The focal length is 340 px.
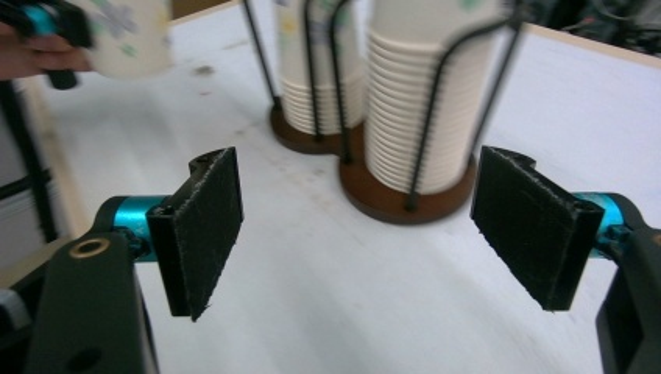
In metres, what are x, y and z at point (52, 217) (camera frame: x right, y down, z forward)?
(-0.298, 0.033, 0.360)

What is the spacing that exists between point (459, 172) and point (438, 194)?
2.1 cm

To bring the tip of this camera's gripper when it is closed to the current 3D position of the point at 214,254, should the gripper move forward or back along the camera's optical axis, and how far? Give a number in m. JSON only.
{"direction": "back", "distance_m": 0.024}

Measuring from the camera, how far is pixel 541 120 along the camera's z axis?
0.298m

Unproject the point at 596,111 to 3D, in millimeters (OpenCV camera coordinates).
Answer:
(239, -67, 301)

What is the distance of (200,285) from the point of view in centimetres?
8.0

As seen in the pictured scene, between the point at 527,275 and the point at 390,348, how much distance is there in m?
0.115

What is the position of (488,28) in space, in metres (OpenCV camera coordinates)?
(0.068, -0.068, 0.144)

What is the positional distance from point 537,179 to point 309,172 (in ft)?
0.676

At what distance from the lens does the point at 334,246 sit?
0.227 m

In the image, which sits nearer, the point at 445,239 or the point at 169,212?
the point at 169,212

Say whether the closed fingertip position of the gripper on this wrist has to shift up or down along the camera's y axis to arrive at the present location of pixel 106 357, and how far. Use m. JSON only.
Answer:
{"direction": "down", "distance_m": 0.016}

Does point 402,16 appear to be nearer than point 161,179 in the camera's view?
Yes

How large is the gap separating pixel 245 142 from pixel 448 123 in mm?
185

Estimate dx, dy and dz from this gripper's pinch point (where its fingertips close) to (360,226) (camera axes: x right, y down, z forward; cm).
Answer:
(1.3, 2.1, 12.4)

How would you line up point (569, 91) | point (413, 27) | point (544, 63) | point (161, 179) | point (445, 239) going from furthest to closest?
point (544, 63) > point (569, 91) > point (161, 179) > point (445, 239) > point (413, 27)

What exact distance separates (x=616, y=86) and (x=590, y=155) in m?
0.118

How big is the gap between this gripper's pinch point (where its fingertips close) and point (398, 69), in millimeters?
99

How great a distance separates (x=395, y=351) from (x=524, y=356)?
66 mm

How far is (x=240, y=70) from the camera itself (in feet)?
1.332

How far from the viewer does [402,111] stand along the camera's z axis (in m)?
0.194

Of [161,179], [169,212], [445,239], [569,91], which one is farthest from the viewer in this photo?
[569,91]

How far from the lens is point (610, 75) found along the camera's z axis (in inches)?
13.32

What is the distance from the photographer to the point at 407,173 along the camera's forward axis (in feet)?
0.742

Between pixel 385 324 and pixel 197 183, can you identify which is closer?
pixel 197 183

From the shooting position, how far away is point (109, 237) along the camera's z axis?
0.227ft

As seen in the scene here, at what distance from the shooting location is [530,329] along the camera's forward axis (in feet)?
0.594
